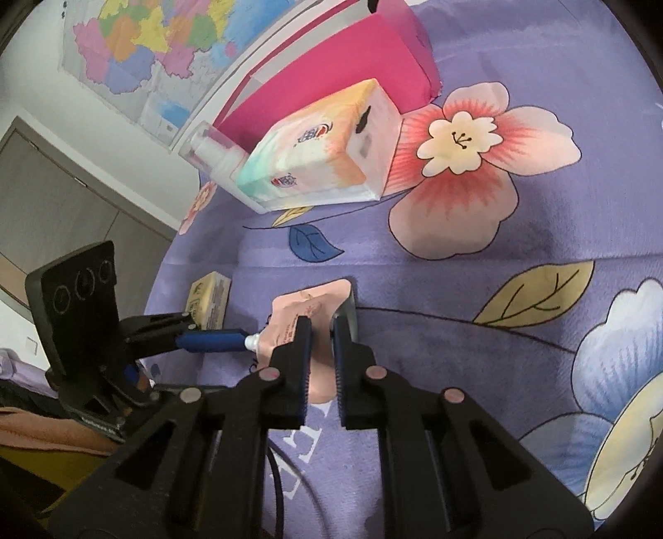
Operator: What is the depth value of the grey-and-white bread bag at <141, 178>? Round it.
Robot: no grey-and-white bread bag visible
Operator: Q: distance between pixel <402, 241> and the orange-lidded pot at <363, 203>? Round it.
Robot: no orange-lidded pot in view
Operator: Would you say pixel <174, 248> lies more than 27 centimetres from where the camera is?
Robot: yes
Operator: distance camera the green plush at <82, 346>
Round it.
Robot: no green plush visible
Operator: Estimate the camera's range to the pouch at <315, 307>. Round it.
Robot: about 14 centimetres
